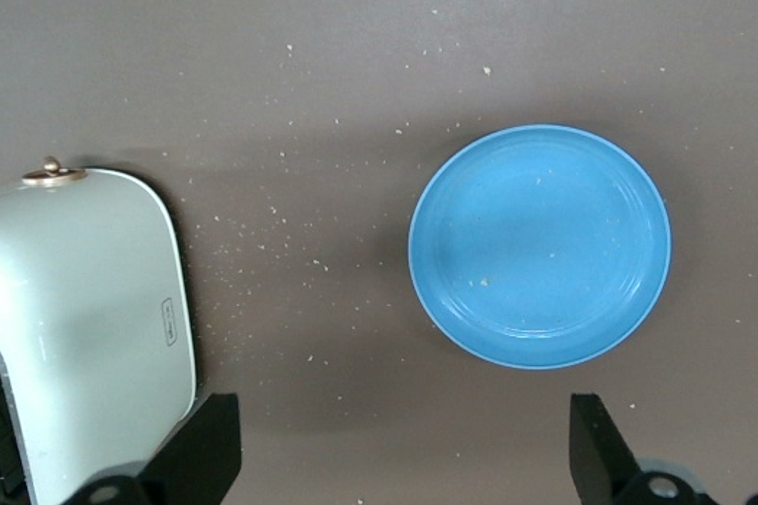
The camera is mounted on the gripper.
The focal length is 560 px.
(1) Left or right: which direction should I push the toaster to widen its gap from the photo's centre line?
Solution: left
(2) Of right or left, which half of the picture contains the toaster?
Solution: left
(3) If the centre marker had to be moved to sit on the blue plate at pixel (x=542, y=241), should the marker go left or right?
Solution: right
